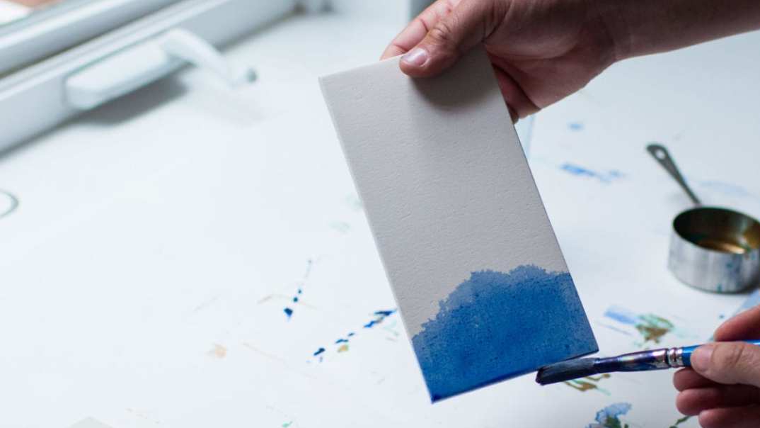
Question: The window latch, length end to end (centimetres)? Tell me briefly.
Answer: I'd put the window latch at 11.0cm.

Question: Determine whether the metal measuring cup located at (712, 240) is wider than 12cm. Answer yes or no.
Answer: No.

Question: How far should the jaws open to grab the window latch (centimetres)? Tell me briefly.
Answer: Best guess: 2.4cm.

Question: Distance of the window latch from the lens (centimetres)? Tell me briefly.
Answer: Roughly 120.1cm.

